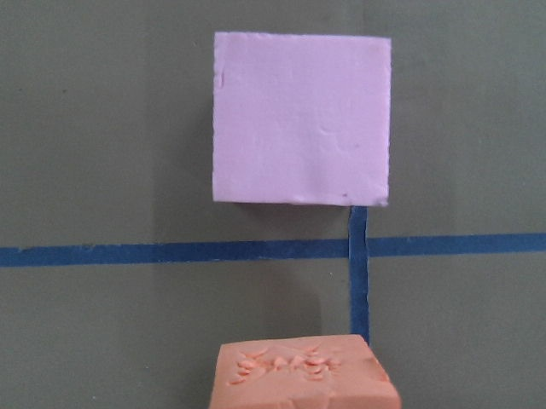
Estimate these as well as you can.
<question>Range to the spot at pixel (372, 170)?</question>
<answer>about 13.9 cm</answer>
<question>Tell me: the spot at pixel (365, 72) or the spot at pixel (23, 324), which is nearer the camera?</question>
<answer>the spot at pixel (365, 72)</answer>
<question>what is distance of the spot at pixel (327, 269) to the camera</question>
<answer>about 19.9 cm</answer>
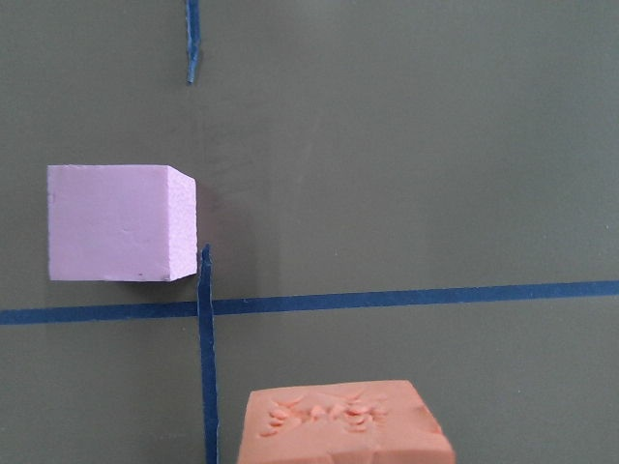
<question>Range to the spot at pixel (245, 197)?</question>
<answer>about 32.4 cm</answer>
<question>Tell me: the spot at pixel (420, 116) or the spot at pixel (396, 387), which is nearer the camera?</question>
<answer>the spot at pixel (396, 387)</answer>
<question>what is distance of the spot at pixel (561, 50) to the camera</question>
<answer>about 32.5 cm</answer>
